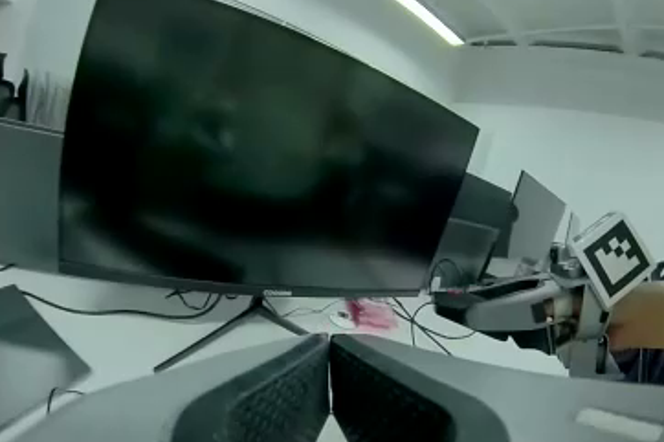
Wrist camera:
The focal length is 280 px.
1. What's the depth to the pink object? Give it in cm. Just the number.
59.1
